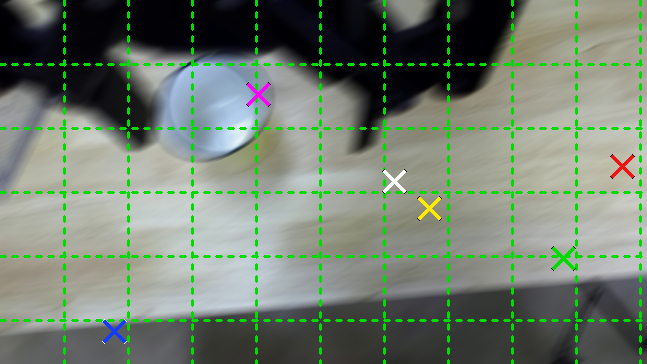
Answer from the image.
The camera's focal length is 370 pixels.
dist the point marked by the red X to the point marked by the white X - 24.7 centimeters.
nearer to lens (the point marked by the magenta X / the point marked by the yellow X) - The point marked by the magenta X.
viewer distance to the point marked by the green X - 38.5 centimeters.
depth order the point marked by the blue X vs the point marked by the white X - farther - The point marked by the blue X.
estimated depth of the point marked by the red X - 40.2 centimeters.
